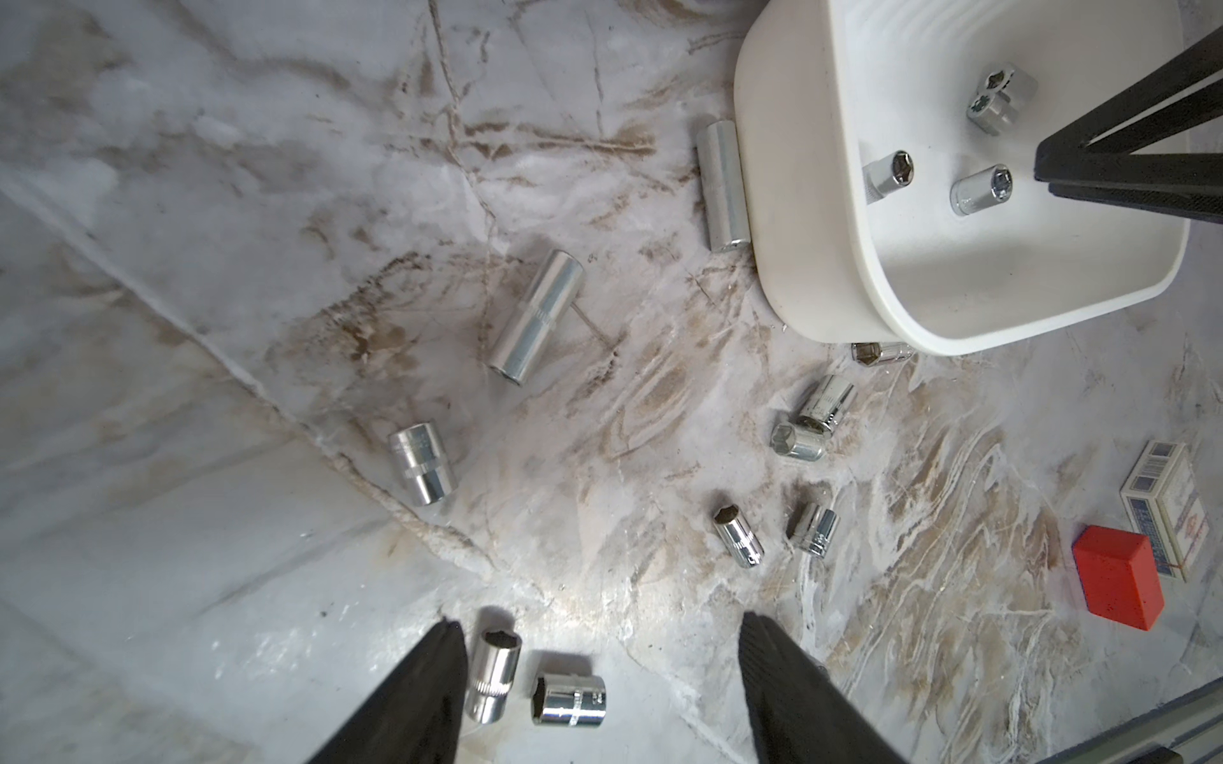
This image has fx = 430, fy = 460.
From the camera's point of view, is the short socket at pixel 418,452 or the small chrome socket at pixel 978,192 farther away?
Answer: small chrome socket
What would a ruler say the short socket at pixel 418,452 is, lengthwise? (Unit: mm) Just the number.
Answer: 24
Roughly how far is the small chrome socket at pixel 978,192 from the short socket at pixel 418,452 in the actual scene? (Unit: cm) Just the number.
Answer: 31.2
